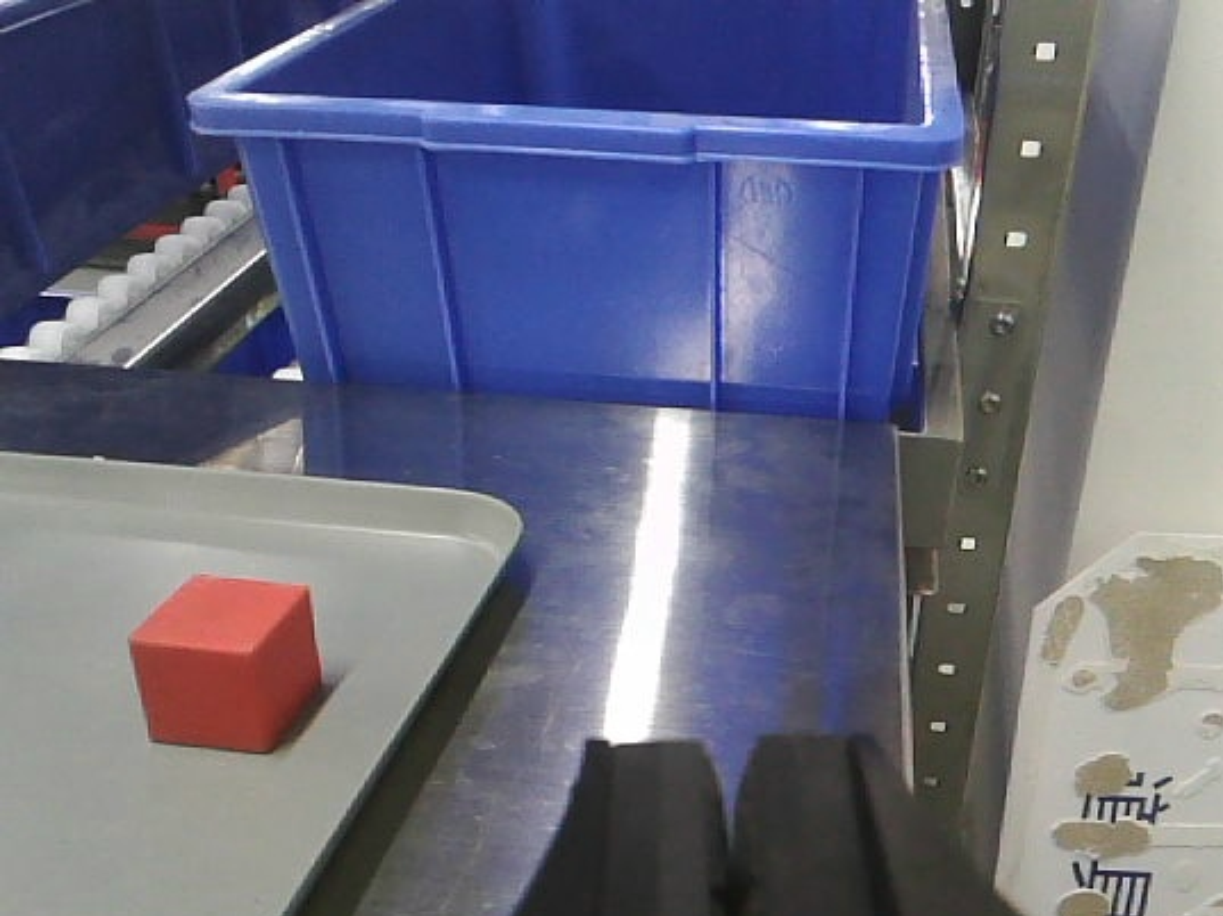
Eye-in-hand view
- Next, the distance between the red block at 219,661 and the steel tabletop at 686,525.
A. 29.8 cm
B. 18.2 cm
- B. 18.2 cm
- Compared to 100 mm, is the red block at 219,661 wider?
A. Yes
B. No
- B. No
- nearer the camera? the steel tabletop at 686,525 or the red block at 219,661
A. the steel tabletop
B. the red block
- B. the red block
